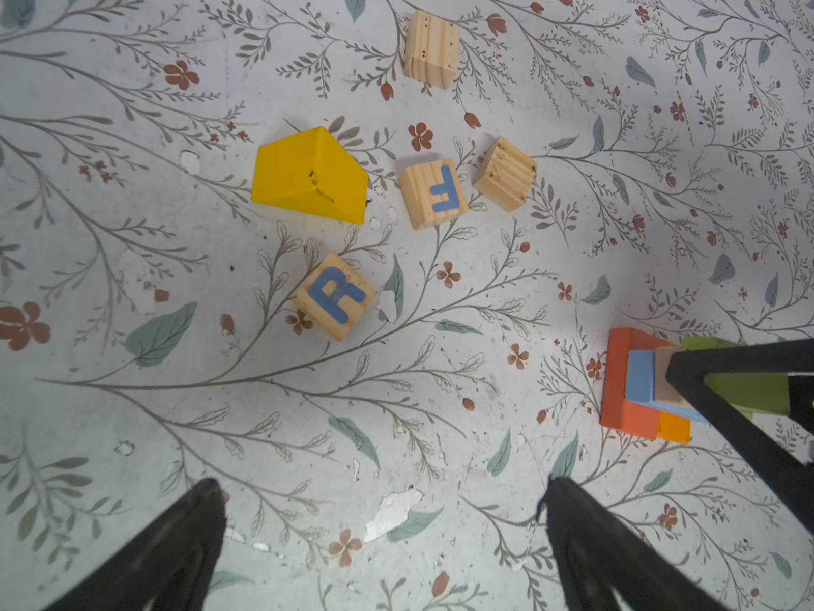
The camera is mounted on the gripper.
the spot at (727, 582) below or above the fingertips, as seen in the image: below
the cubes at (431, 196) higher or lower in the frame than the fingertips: higher
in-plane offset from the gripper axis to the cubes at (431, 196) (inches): 1.0 right, then 2.0 up
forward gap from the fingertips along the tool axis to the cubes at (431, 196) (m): 0.130
